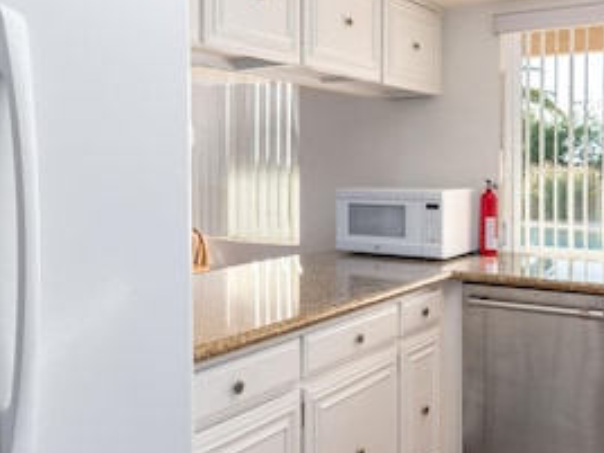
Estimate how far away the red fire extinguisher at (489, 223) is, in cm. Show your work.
Opposite edges: (488, 178), (488, 256)
Real size ≈ 37.8 cm
Apparent size = 256 - 178 = 78 px
Focal length ≈ 700 px
Distance = focal length * real size / apparent size = 700 * 37.8 / 78 = 339.2 cm
